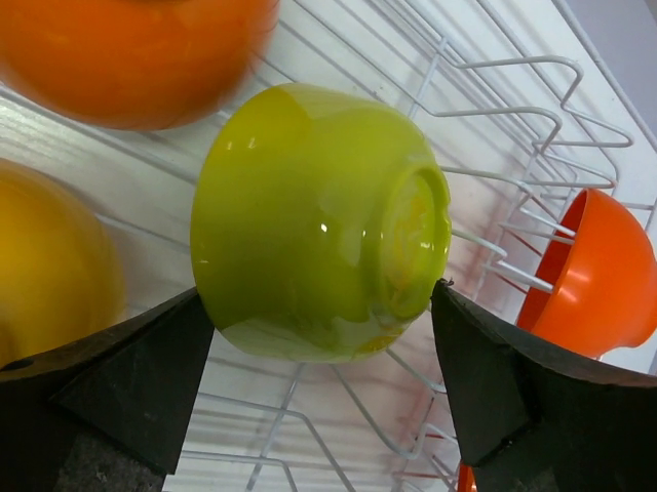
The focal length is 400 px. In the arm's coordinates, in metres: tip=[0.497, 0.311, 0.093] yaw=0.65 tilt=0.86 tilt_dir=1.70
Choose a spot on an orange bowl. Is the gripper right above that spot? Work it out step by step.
Orange bowl: at (598, 310)
Spot straight below the gripper: (322, 293)
Error right in the image ≈ 0.148 m
Error up in the image ≈ -0.025 m
Image right, in the arm's axes = (cos(yaw), sin(yaw)) = (cos(0.65), sin(0.65)) = (0.796, 0.605)
Image up, in the arm's axes = (-sin(yaw), cos(yaw)) = (-0.605, 0.796)
Move = error right × image right + error up × image up = 0.148 × (0.796, 0.605) + (-0.025) × (-0.605, 0.796) = (0.133, 0.070) m
Goal = tip + move = (0.497, 0.311) + (0.133, 0.070) = (0.630, 0.381) m
Length of the move = √(0.133² + 0.070²) = 0.150 m
Lined up (within 0.02 m)? 0.150 ≥ 0.02, so no
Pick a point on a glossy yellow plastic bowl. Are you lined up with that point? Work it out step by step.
Glossy yellow plastic bowl: at (322, 226)
Spot straight below the gripper: (322, 293)
Error right in the image ≈ -0.017 m
Error up in the image ≈ 0.029 m
Image right, in the arm's axes = (cos(yaw), sin(yaw)) = (cos(0.65), sin(0.65)) = (0.796, 0.605)
Image up, in the arm's axes = (-sin(yaw), cos(yaw)) = (-0.605, 0.796)
Move = error right × image right + error up × image up = -0.017 × (0.796, 0.605) + 0.029 × (-0.605, 0.796) = (-0.031, 0.013) m
Goal = tip + move = (0.497, 0.311) + (-0.031, 0.013) = (0.466, 0.324) m
Length of the move = √((-0.031)² + 0.013²) = 0.034 m
Lined up (within 0.02 m)? 0.034 ≥ 0.02, so no
